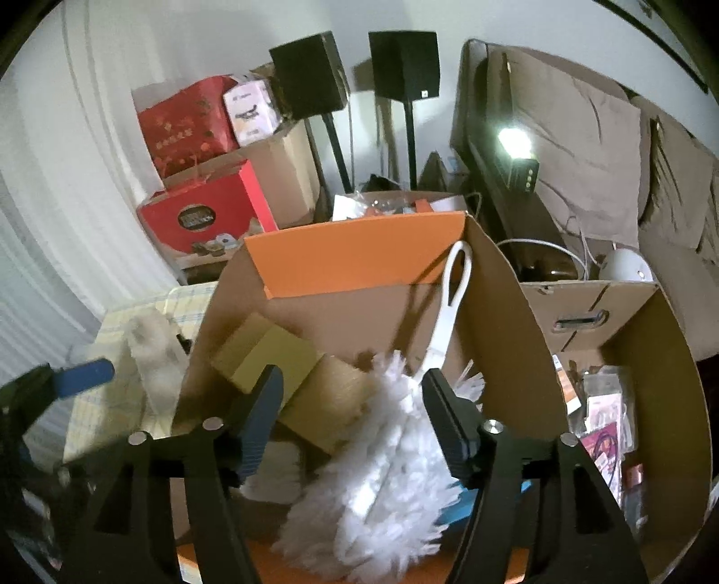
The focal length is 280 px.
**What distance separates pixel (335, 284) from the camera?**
0.317 m.

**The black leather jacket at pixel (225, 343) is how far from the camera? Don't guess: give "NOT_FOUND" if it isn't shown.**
NOT_FOUND

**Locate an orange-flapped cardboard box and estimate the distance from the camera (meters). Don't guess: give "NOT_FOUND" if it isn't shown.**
(360, 256), 0.287 m

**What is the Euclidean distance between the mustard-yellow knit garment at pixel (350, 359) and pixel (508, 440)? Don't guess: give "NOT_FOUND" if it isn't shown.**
NOT_FOUND

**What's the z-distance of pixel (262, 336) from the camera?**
0.207 m.

